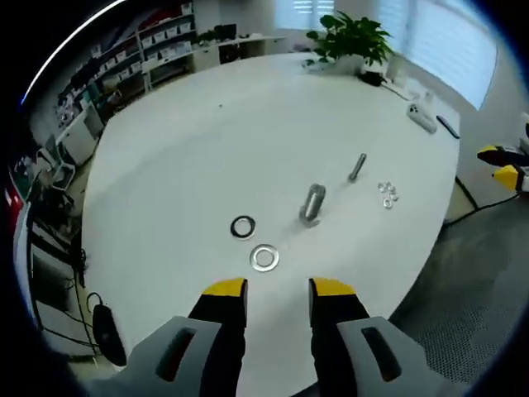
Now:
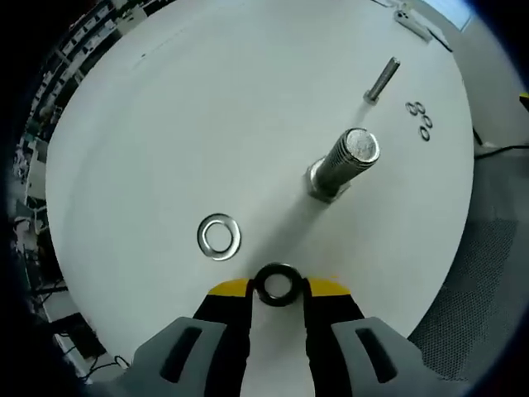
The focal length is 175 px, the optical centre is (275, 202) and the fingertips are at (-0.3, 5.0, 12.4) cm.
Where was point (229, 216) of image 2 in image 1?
[252, 218]
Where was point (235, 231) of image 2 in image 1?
[254, 227]
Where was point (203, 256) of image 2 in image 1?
[232, 237]
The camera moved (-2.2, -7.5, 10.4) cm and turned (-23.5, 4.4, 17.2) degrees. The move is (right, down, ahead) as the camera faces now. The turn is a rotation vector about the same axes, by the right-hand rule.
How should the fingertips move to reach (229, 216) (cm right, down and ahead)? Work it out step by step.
Same point in image 1: (252, 218)
Lens distortion: small
Corrected for the turn = (252, 218) rotated by (23.5, -4.4, -17.2) degrees = (232, 154)
Shift in y = 154 - 216 = -62 px
Pixels from centre = 154 - 202 = -48 px
Depth = (focal length * move down - pixels from centre * move ahead) / shift = (175 * (-7.5) - (-48) * 10.4) / (-62) = (-1312.5 - (-499.2)) / (-62) = -813.3 / (-62) = 13.1 cm
Right of the camera ≈ -3.6 cm
Down from the camera ≈ 1.1 cm
Offset = (right, down, depth) - fingertips = (-3.6, 1.1, 13.1) - (-0.3, 5.0, 12.4) = (-3.3, -3.9, 0.7) cm
If I closed now, would that point be between the fingertips? no
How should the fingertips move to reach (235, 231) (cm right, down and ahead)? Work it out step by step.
Same point in image 1: (254, 227)
Lens distortion: small
Corrected for the turn = (254, 227) rotated by (23.5, -4.4, -17.2) degrees = (237, 162)
Shift in y = 162 - 231 = -69 px
Pixels from centre = 162 - 202 = -40 px
Depth = (focal length * move down - pixels from centre * move ahead) / shift = (175 * (-7.5) - (-40) * 10.4) / (-69) = (-1312.5 - (-416)) / (-69) = -896.5 / (-69) = 13.0 cm
Right of the camera = (x - centre x) * depth / focal length = (235 - 275) * 13.0 / 175 = -3.0 cm
Down from the camera = (y - centre y) * depth / focal length = (231 - 202) * 13.0 / 175 = 2.2 cm
Offset = (right, down, depth) - fingertips = (-3.0, 2.2, 13.0) - (-0.3, 5.0, 12.4) = (-2.7, -2.8, 0.6) cm
If I closed now, would that point be between the fingertips? no
